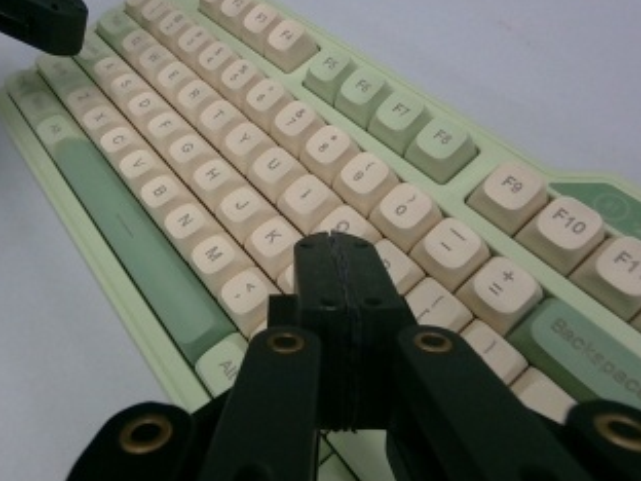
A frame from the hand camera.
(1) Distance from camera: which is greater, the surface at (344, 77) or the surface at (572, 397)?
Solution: The surface at (344, 77)
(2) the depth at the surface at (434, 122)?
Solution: Roughly 157 mm
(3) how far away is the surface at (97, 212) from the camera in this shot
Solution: Roughly 168 mm
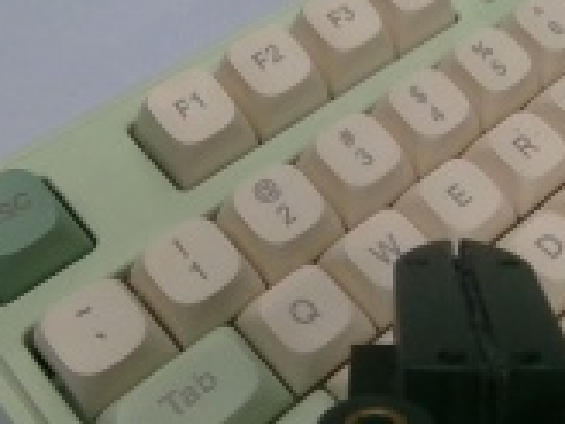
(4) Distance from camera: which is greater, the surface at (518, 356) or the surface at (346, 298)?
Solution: The surface at (346, 298)
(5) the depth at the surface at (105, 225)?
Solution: Roughly 143 mm
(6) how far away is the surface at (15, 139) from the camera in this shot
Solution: Roughly 196 mm
